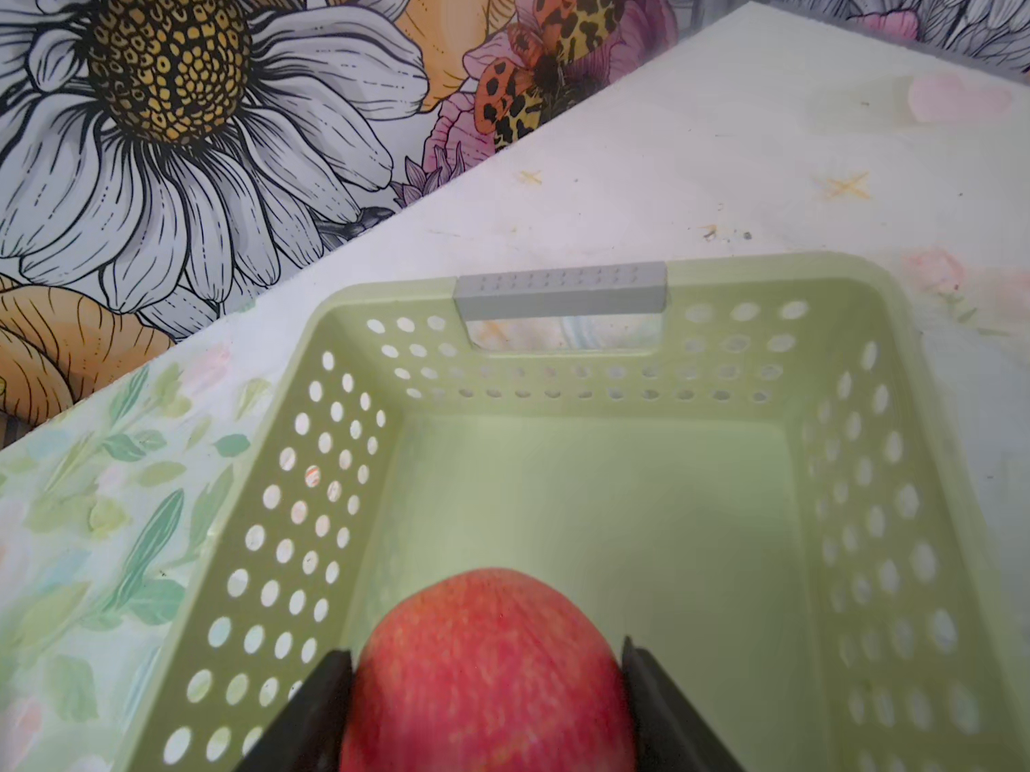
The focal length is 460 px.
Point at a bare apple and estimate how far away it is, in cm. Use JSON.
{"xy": [487, 688], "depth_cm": 7.3}
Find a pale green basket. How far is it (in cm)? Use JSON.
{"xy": [300, 520], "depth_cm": 19.1}
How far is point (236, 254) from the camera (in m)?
0.372
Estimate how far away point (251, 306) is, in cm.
35.6
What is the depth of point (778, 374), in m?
0.177
